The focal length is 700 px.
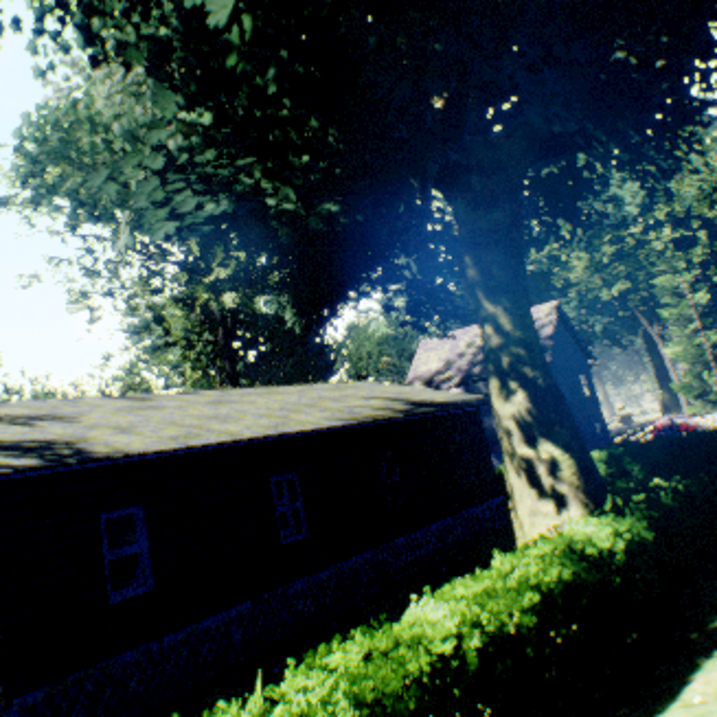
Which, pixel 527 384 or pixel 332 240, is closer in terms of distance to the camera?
pixel 527 384

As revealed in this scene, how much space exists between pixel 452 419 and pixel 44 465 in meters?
17.6

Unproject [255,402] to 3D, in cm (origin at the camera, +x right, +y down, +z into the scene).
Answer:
(-320, 119, 2158)

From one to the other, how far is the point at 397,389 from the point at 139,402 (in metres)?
12.6

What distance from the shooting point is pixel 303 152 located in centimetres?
1062

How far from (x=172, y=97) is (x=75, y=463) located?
816cm

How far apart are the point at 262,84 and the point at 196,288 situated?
2417 centimetres

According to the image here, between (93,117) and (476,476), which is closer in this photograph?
(93,117)

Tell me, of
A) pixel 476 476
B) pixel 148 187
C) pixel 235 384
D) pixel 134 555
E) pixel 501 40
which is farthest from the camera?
pixel 235 384

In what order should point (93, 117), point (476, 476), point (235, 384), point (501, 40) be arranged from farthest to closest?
point (235, 384), point (476, 476), point (93, 117), point (501, 40)

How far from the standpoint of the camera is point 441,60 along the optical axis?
8794mm

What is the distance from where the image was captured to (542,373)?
1603 cm

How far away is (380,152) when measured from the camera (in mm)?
10939

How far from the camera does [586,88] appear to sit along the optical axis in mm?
12157

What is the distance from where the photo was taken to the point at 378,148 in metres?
10.8

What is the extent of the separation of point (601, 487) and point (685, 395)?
215ft

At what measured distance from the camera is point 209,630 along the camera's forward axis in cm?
1528

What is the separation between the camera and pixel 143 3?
11.2 metres

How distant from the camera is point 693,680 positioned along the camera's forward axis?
31.1 ft

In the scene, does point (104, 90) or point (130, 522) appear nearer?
point (104, 90)

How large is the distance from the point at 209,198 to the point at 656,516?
31.9 feet

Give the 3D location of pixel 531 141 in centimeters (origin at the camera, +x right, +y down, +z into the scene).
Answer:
(429, -552, 1724)

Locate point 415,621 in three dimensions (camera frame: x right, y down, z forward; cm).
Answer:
(61, 290, 849)
